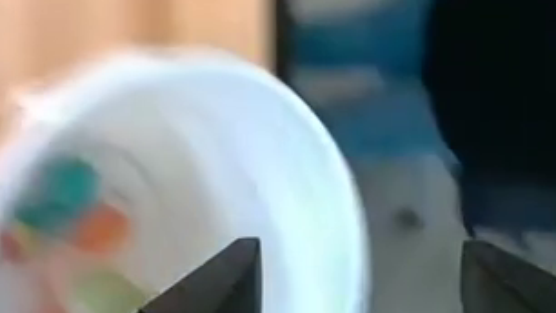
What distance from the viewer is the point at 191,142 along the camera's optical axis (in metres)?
0.252

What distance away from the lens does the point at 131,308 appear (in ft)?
0.915

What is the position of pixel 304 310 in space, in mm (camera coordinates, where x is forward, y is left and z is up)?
(242, -11, -63)

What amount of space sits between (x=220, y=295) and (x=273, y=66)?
0.283m

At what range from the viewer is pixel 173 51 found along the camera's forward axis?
30.9cm

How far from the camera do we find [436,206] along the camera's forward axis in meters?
1.869

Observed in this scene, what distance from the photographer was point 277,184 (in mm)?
244

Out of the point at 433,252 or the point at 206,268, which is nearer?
the point at 206,268

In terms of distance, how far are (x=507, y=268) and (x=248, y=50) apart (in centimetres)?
26.9

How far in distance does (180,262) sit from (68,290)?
5.2cm

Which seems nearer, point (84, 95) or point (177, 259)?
point (84, 95)

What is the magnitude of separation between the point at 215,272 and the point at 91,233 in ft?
0.641

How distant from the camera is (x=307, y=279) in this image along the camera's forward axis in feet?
0.803

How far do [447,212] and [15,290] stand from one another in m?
1.796

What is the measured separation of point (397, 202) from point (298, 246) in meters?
1.520

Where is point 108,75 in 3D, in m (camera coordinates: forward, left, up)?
(0.161, 0.045, 0.022)

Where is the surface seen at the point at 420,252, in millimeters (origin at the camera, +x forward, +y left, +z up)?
(1822, -449, -299)

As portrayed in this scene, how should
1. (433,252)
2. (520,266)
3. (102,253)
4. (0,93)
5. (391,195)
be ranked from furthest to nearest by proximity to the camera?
(433,252)
(391,195)
(102,253)
(0,93)
(520,266)

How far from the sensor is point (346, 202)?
0.748ft

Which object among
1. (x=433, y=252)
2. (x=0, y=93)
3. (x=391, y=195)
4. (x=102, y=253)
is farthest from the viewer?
(x=433, y=252)

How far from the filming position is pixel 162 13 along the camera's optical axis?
0.304 metres

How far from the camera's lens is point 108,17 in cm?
28.4

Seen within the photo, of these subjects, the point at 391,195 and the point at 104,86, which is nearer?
the point at 104,86
